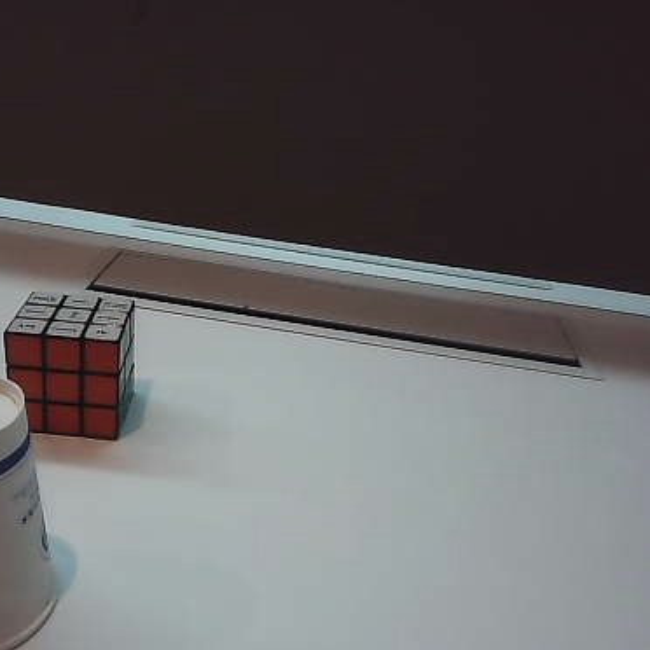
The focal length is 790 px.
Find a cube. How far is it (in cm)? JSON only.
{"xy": [67, 341], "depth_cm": 39.7}
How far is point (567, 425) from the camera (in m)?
0.499
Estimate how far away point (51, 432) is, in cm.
42.1
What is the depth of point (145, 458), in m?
0.413
